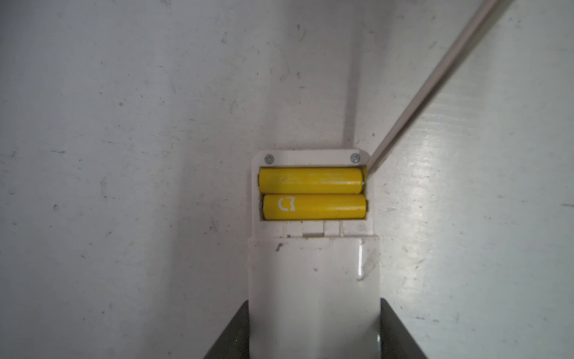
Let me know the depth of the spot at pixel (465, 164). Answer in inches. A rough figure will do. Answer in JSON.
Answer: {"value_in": 4}
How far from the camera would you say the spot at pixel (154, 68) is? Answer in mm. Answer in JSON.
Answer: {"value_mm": 106}
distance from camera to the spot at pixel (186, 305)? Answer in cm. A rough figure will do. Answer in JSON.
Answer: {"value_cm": 11}
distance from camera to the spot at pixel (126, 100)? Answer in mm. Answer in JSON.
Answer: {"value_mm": 108}
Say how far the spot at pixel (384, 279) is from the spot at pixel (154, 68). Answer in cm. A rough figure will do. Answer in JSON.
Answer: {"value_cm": 15}
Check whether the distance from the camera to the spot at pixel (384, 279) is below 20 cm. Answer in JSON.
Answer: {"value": true}
